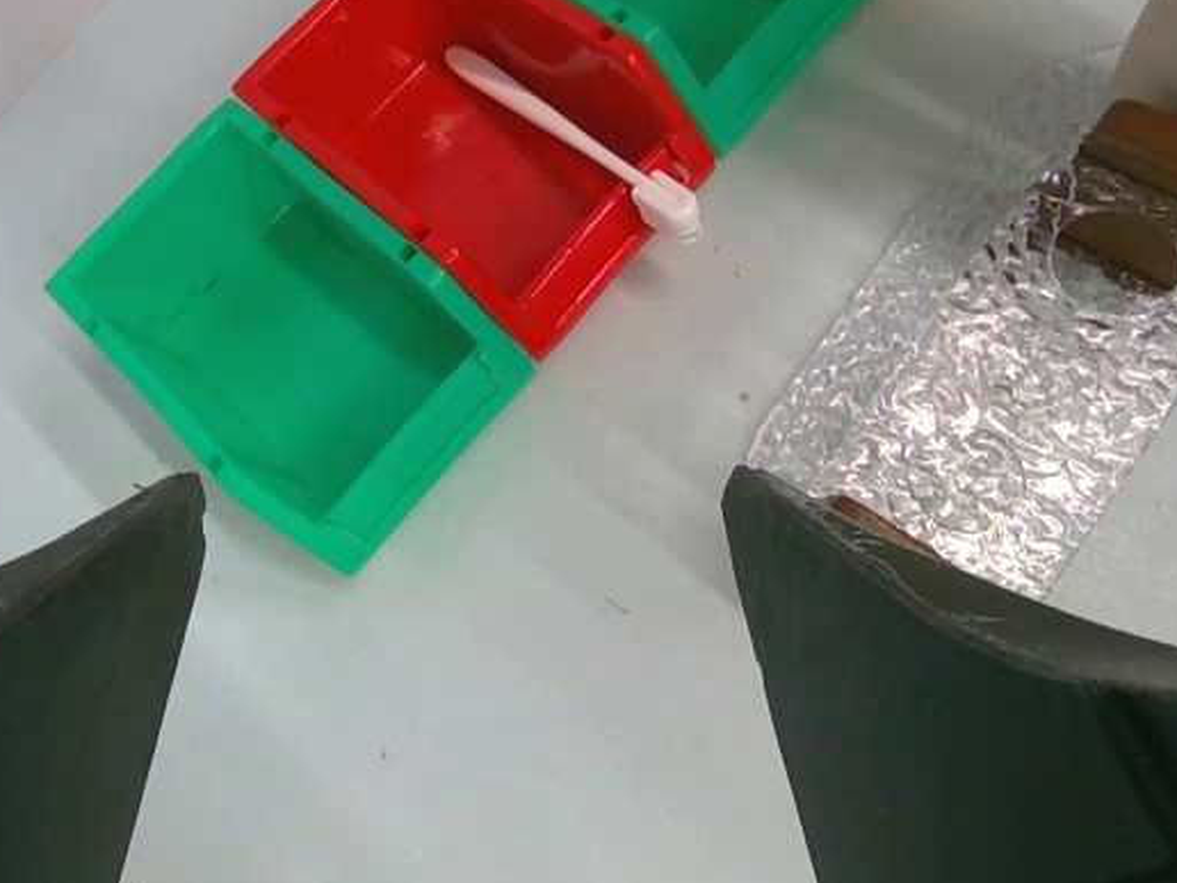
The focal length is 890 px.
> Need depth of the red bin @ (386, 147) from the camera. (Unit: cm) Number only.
46.4
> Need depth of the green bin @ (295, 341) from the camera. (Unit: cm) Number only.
44.7
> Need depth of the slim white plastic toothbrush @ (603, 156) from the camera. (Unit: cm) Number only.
38.5
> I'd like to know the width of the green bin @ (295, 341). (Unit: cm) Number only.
12.0
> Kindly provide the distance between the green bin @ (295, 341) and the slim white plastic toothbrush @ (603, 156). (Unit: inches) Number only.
7.0
